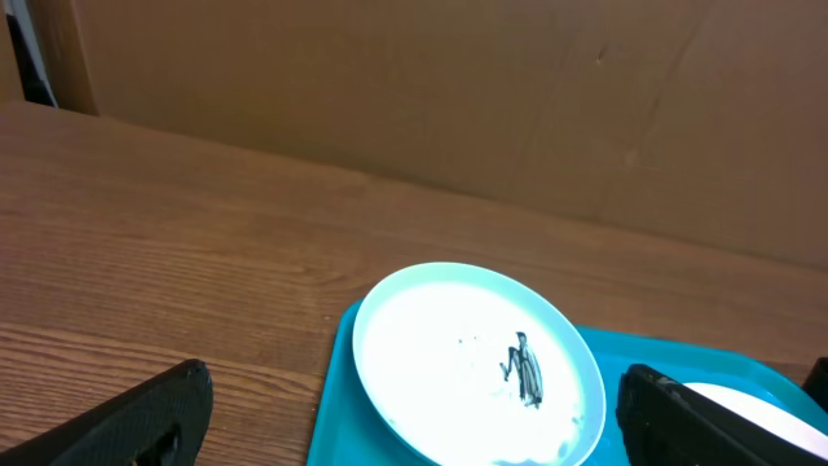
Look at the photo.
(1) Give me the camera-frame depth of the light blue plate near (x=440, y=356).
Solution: ~31.7 cm
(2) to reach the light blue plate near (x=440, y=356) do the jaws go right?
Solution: yes
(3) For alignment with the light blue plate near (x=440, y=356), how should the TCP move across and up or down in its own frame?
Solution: right by 1.9 cm, then down by 15.0 cm
